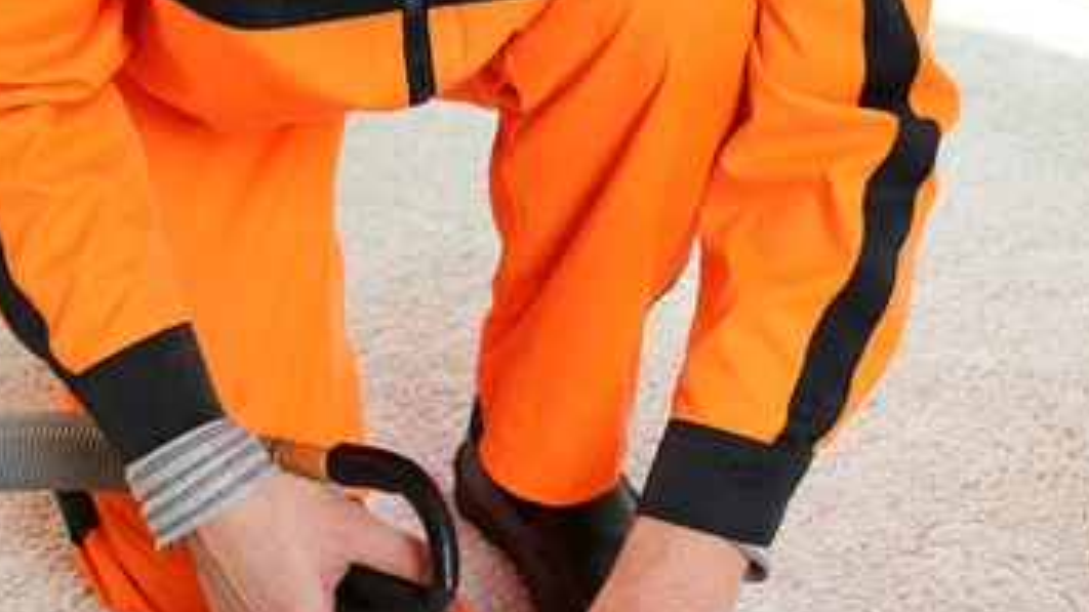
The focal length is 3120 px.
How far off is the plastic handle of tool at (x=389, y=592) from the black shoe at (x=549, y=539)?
roughly 0.22 metres

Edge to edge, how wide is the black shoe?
roughly 0.12 metres

